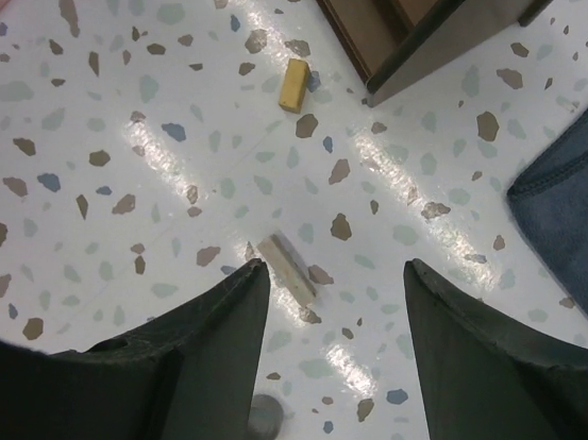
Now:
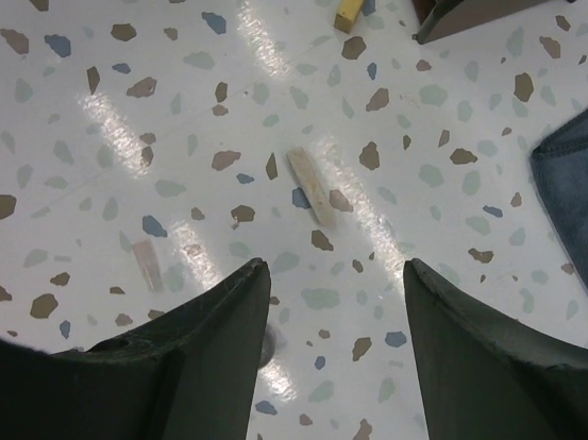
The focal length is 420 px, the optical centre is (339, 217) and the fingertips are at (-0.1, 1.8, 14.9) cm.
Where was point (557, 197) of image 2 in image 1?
[539, 236]
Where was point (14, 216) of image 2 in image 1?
[43, 335]
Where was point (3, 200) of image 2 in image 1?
[33, 323]
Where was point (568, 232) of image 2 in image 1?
[558, 268]
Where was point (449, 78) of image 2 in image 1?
[407, 134]
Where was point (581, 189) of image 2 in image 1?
[564, 224]
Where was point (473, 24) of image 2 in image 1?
[423, 75]
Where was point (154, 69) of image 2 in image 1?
[131, 186]
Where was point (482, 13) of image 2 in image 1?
[430, 61]
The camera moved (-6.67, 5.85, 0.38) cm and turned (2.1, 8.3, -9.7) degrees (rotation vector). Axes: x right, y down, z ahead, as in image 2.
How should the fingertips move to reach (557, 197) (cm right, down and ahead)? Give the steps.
Same point in image 1: (539, 236)
Lens distortion: small
With the camera's turn undone = (539, 236) rotated by (-2.1, -8.3, 9.7) degrees = (463, 277)
Parallax in x = 463 - 557 = -94 px
Pixels from centre = 463 - 339 = 124 px
Depth = (focal length · move right - pixels from centre · move ahead) / parallax = (420 · (-6.67) - 124 · 0.38) / (-94) = (-2801.4 - 47.12) / (-94) = -2848.52 / (-94) = 30.3 cm
Right of the camera ≈ 15.9 cm
Down from the camera ≈ -1.5 cm
Offset = (right, down, depth) - fingertips = (15.9, -1.5, 30.3) - (-0.1, 1.8, 14.9) = (16.0, -3.3, 15.4) cm
Would closing now pinch that exact spot? no
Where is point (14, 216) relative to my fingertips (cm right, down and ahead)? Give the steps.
Same point in image 1: (43, 335)
Lens distortion: small
With the camera's turn undone = (43, 335) rotated by (-2.1, -8.3, 9.7) degrees = (-83, 304)
Parallax in x = -83 - 14 = -97 px
Pixels from centre = -83 - 339 = -422 px
Depth = (focal length · move right - pixels from centre · move ahead) / parallax = (420 · (-6.67) - (-422) · 0.38) / (-97) = (-2801.4 - (-160.36)) / (-97) = -2641.04 / (-97) = 27.2 cm
Right of the camera ≈ -21.4 cm
Down from the camera ≈ -0.1 cm
Offset = (right, down, depth) - fingertips = (-21.4, -0.1, 27.2) - (-0.1, 1.8, 14.9) = (-21.3, -1.9, 12.3) cm
Would closing now pinch that exact spot? no
